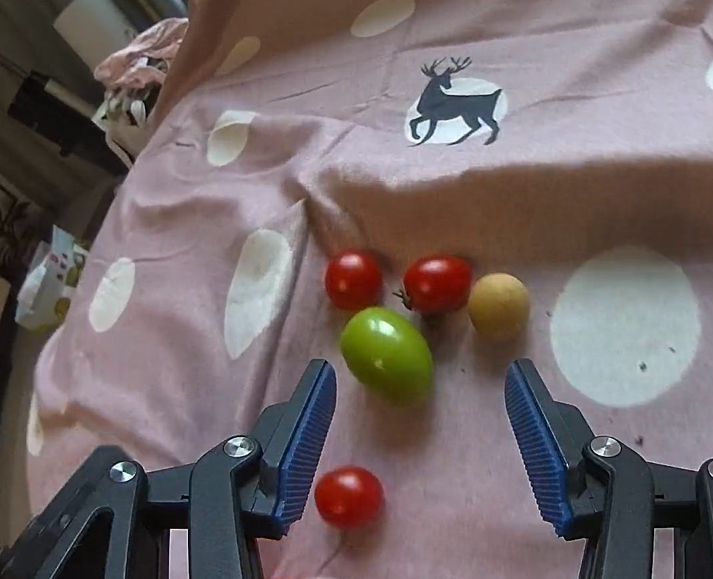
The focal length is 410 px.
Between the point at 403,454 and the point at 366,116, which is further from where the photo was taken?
the point at 366,116

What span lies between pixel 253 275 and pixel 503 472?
156mm

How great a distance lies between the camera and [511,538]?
12.8 centimetres

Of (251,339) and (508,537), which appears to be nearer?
(508,537)

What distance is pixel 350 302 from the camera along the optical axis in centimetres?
19.5

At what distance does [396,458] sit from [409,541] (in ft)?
0.12

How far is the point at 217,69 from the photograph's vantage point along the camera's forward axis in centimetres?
44.5

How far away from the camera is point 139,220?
0.34m

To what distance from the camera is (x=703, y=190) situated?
12.4 cm

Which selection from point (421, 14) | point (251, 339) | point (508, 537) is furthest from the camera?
point (421, 14)

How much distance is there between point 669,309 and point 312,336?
16.3 centimetres

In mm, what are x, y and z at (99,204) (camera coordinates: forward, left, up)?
(1412, 1052, 313)

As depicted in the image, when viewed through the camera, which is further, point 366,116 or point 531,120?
point 366,116

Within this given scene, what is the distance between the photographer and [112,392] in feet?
0.87

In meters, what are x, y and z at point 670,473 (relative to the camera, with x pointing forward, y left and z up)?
(0.062, -0.064, -0.041)

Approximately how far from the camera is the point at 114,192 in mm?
1358

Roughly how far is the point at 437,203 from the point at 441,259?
0.03 m

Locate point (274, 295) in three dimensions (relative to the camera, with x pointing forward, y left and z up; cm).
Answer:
(19.4, 3.9, -0.3)

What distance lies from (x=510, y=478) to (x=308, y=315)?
4.62 inches

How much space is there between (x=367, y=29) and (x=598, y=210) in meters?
0.29

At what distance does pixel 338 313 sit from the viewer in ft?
0.67

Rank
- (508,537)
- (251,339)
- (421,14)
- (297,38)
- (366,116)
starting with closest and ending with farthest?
(508,537), (251,339), (366,116), (421,14), (297,38)

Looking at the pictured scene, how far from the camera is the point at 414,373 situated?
15.6 cm
